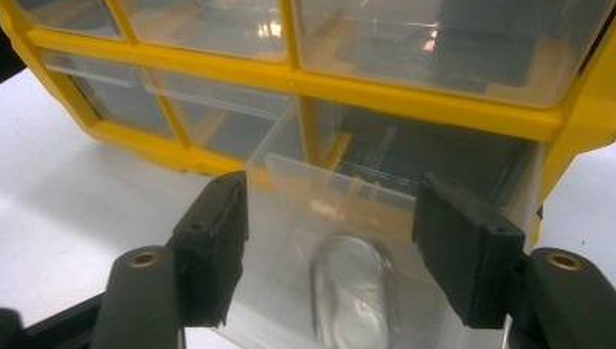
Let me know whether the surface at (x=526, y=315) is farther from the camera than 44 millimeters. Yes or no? yes
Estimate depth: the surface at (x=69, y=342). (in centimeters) roughly 6.1 centimeters
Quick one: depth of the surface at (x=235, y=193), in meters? roughly 0.089 meters
